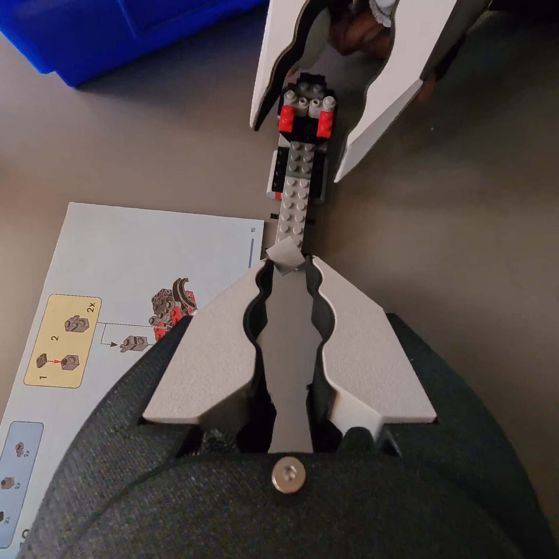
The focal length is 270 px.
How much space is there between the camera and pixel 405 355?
77 millimetres

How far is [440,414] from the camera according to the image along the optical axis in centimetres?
6.2

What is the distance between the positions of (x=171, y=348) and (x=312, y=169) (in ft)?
0.473

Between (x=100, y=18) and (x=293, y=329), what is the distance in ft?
0.715

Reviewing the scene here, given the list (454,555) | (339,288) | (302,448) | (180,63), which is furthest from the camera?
(180,63)

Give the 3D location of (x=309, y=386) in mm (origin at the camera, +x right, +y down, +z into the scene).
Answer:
(18, 62, 155)

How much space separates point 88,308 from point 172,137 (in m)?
0.128

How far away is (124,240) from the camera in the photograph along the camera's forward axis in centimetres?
17.8

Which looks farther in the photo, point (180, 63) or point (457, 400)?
point (180, 63)

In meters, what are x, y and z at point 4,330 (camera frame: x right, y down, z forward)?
(-0.158, 0.030, 0.162)

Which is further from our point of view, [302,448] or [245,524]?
[302,448]

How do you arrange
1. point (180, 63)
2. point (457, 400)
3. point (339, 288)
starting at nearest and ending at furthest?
point (457, 400) → point (339, 288) → point (180, 63)

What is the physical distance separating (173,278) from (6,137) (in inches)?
6.15

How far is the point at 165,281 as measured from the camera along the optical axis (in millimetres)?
171

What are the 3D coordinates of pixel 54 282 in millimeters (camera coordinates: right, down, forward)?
(-135, 2, 169)

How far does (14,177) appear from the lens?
18.9 centimetres

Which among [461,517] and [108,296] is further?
[108,296]

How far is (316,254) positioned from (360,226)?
1.44 inches

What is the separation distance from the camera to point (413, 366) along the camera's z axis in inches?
2.91

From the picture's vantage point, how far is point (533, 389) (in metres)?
0.156

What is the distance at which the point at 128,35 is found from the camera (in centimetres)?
18.8

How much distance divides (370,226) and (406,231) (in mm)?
25

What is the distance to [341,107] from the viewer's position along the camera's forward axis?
211 mm
